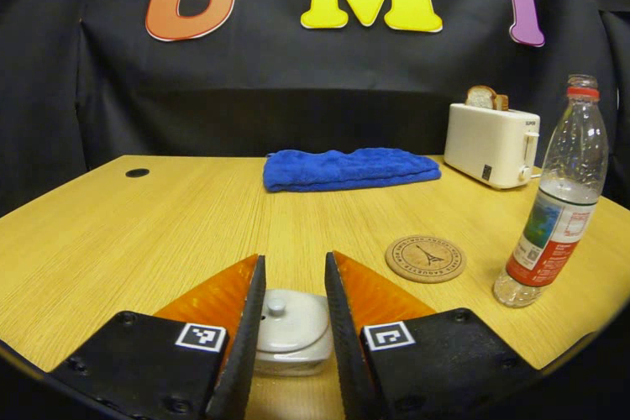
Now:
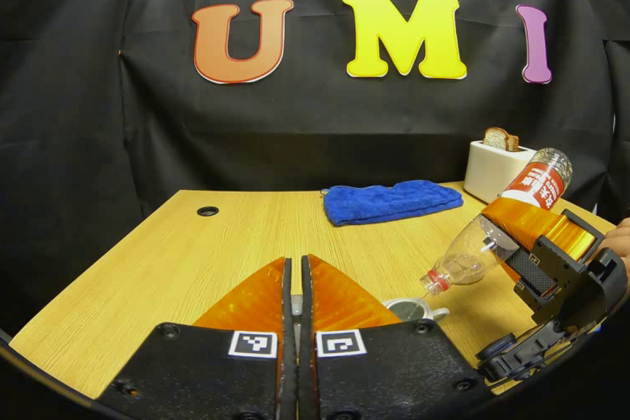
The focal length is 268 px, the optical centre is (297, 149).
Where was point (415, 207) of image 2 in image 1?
[375, 175]
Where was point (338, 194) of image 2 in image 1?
[282, 157]
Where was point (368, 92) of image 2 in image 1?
[326, 45]
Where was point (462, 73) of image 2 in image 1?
[436, 26]
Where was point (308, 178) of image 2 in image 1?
[259, 143]
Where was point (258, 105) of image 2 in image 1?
[204, 60]
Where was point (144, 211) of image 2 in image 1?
hidden
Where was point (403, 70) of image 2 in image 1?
[366, 20]
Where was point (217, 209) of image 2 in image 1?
[147, 171]
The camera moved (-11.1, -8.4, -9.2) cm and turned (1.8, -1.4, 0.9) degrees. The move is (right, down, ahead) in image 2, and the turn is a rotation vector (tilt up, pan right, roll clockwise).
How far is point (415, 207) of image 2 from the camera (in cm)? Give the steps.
Same point in image 1: (375, 175)
Lens distortion: too large to triangulate
Depth by eye ≈ 53.5 cm
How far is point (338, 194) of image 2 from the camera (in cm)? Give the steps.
Same point in image 1: (282, 157)
Lens distortion: too large to triangulate
Depth by eye ≈ 61.7 cm
